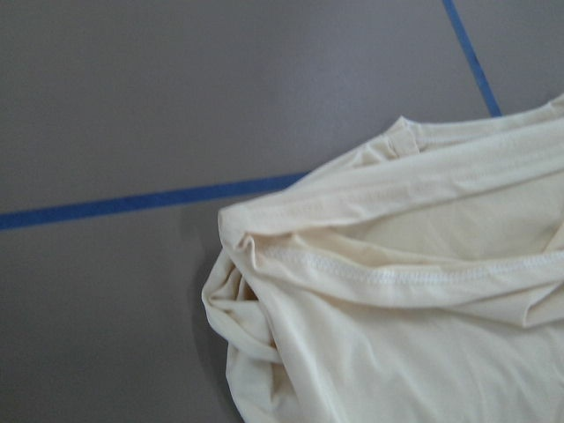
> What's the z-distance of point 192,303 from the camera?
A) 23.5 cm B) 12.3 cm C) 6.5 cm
A
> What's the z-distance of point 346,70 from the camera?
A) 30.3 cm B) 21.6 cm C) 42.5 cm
A
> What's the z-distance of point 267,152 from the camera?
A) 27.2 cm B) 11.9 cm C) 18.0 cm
A
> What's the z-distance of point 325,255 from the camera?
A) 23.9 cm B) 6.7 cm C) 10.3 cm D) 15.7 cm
A
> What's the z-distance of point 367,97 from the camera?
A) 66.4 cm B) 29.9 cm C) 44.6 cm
B
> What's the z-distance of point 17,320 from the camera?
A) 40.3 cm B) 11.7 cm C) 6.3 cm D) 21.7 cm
D
